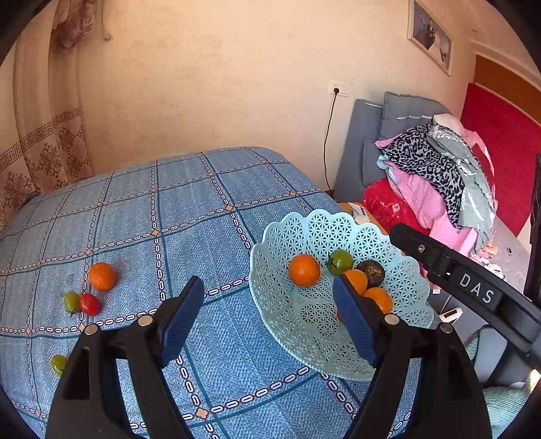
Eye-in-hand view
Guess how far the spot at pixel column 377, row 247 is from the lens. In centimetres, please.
26.0 cm
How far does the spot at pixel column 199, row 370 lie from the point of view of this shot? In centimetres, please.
16.0 cm
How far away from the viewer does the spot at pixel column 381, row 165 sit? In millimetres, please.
1237 mm
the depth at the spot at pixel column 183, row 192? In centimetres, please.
37.2 cm
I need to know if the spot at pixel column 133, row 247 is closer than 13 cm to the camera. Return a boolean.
False
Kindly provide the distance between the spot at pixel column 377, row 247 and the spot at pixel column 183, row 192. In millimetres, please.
347 mm
